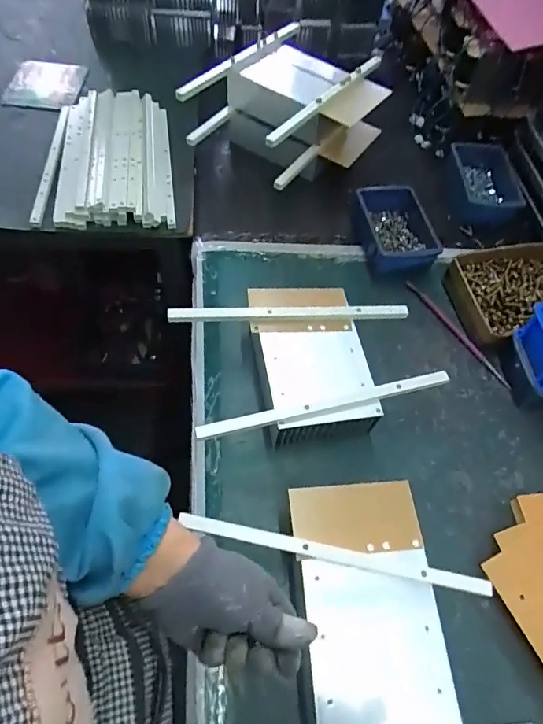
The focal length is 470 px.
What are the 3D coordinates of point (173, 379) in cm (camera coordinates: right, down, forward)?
(-23.9, 4.3, 114.4)

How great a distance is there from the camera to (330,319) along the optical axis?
22.66 inches

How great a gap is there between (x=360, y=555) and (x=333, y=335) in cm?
25.1

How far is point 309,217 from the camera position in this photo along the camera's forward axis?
2.707ft

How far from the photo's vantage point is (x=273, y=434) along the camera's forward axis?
0.512 meters

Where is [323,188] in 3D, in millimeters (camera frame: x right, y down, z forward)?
(91, -302, 814)

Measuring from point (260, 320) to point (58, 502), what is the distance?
12.56 inches

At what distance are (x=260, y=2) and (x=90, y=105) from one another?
45.5cm

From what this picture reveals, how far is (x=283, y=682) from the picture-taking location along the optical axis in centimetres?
42.2

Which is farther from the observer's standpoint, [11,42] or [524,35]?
[11,42]

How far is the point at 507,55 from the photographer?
0.780 m

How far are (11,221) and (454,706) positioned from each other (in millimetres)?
776

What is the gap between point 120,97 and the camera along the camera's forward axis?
0.829m

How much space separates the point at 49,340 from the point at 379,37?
1.042 meters

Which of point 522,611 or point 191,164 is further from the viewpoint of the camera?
point 191,164

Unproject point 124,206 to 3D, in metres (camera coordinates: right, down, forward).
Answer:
(-0.216, -0.229, 0.690)

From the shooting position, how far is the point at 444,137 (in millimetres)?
879

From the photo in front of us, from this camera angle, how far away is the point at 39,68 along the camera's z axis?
0.978m

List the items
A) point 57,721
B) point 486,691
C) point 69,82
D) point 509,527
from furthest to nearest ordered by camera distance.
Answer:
point 69,82 > point 509,527 > point 486,691 > point 57,721

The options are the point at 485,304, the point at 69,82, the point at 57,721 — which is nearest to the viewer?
the point at 57,721

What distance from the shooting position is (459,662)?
1.466 ft

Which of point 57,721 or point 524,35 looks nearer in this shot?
point 57,721

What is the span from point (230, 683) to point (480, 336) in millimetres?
509
